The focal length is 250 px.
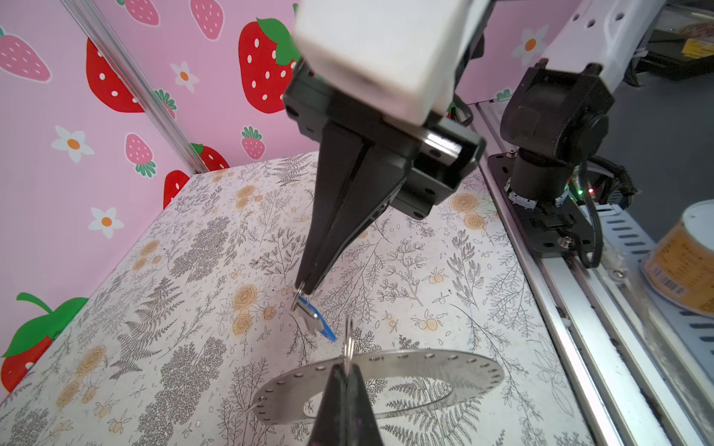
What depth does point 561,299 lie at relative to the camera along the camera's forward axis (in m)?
0.260

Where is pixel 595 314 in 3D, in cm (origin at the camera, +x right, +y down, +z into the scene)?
(24.9, 7.4, 24.8)

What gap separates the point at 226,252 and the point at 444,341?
37.4 cm

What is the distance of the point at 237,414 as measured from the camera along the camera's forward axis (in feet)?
0.876

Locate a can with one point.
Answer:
[679, 255]

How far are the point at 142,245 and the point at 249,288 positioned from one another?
335mm

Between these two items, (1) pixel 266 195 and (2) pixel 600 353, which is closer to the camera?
(2) pixel 600 353

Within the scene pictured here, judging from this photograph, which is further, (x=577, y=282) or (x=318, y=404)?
(x=577, y=282)

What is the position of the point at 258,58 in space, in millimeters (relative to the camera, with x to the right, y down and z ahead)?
(-191, -357, 542)

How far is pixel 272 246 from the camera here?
1.401 feet

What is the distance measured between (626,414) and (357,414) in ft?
0.875

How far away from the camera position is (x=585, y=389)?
21.2cm

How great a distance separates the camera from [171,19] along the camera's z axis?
511 millimetres

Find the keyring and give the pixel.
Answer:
[425,367]

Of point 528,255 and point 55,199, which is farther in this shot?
point 55,199

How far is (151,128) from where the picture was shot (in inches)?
25.21

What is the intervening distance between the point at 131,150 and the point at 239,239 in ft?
1.271

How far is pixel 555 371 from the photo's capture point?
224 mm

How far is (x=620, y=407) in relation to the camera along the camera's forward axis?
19.9 centimetres
